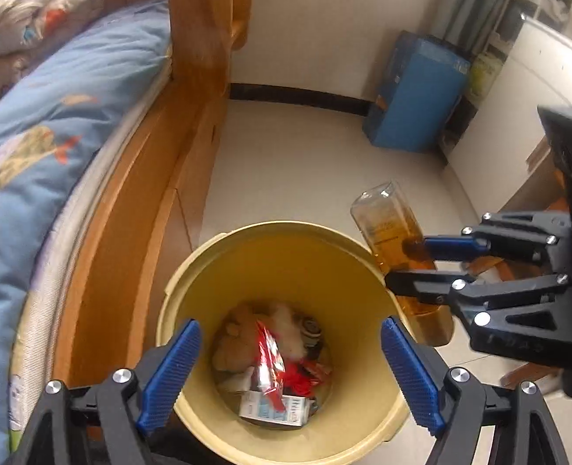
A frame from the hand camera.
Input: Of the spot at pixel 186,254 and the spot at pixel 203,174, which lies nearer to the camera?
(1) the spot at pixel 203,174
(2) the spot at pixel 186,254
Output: (2)
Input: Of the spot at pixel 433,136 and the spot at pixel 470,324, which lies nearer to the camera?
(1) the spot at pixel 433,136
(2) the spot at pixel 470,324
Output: (2)
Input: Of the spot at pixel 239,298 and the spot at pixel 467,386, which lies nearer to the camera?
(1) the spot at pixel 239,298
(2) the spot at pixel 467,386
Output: (2)
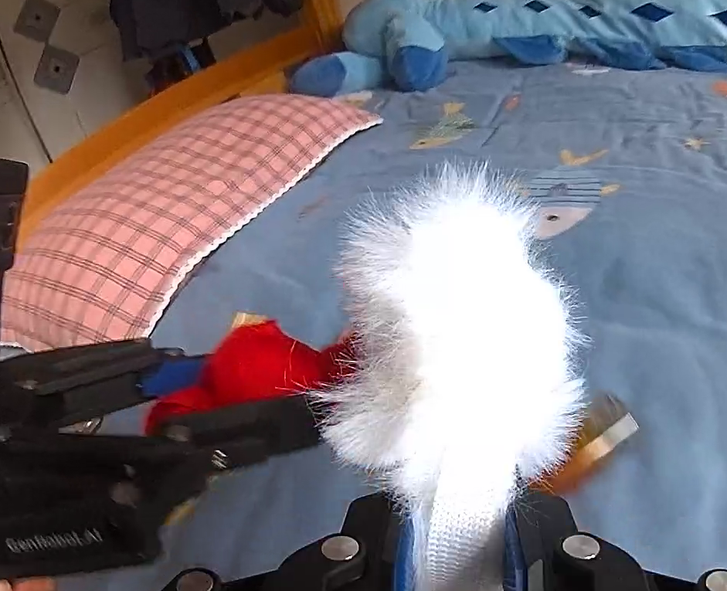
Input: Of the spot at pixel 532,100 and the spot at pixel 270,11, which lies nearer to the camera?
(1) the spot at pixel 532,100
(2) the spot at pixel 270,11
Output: (1)
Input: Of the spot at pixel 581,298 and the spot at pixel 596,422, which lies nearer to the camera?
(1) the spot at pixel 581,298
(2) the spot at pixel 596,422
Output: (2)
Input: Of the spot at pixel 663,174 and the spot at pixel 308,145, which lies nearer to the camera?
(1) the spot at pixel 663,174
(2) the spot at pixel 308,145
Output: (1)
